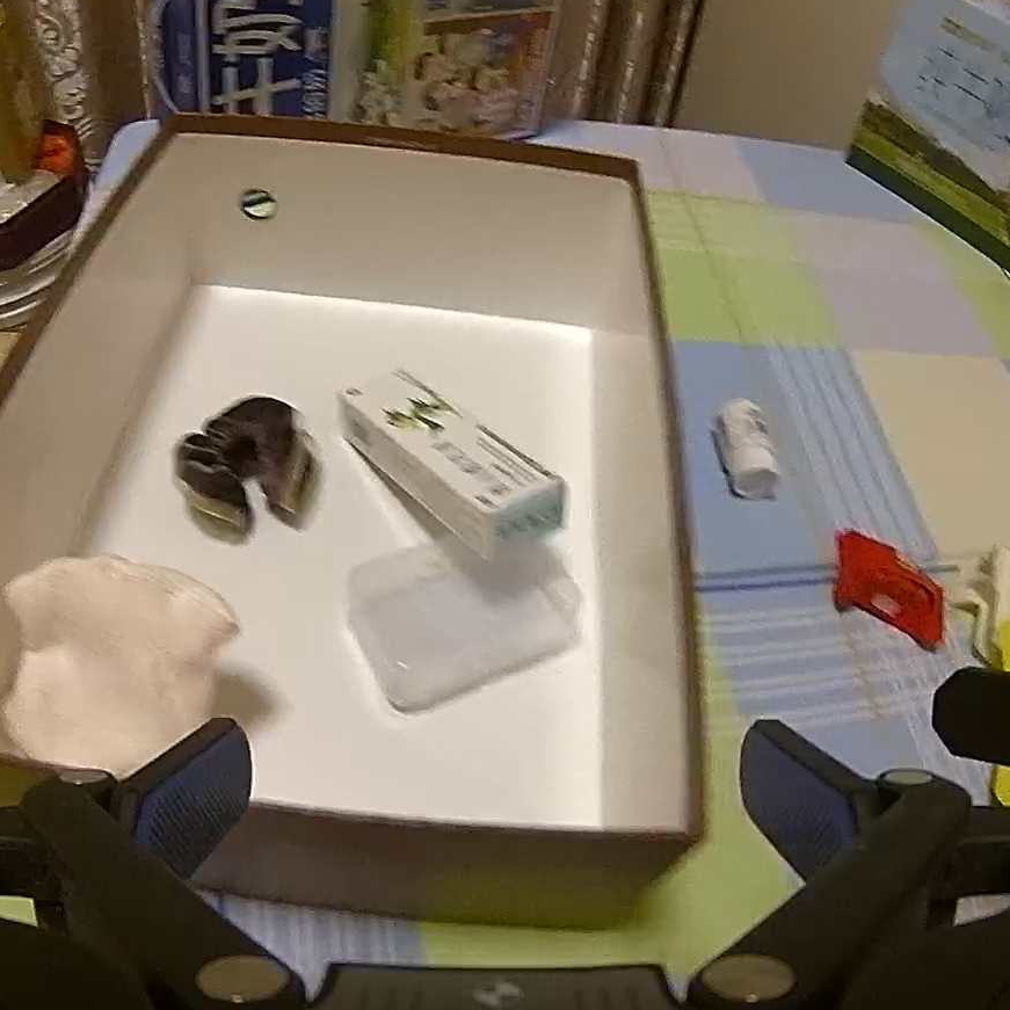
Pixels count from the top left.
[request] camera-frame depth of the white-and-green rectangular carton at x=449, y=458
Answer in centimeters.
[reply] 35.3
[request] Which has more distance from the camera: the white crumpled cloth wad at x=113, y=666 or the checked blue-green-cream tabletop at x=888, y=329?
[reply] checked blue-green-cream tabletop
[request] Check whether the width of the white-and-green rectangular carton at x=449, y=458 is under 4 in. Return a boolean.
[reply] True
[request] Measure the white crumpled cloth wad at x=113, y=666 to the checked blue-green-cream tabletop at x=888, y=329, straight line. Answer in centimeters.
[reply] 51.5
